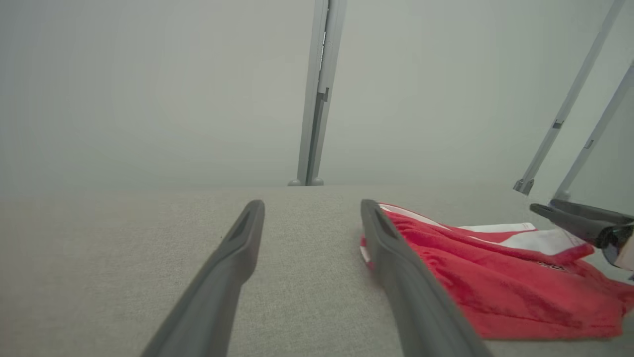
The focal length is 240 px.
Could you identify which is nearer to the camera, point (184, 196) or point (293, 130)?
point (184, 196)

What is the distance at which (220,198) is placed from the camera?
0.350m

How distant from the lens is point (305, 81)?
1.958 feet

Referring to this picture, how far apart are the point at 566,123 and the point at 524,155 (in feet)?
0.676

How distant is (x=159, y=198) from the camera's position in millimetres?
334

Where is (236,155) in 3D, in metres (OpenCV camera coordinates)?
(-0.205, -0.088, 0.632)

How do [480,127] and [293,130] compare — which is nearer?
[293,130]

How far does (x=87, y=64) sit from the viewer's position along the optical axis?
45.4 centimetres

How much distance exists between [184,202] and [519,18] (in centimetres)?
99.7

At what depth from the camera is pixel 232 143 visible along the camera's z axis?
61.4 cm

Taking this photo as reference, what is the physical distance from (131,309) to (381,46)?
69.4 centimetres

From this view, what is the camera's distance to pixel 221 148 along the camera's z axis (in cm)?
61.3

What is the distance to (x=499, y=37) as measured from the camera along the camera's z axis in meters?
0.690

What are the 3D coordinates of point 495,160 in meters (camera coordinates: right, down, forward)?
(0.703, -0.113, 0.936)

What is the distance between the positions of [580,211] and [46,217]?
2.040ft

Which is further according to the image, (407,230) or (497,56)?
(497,56)

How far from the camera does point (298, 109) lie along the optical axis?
0.624m

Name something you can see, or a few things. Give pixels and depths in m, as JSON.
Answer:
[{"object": "metal post", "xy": [311, 99], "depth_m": 0.624}, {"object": "garment", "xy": [495, 298], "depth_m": 0.203}]
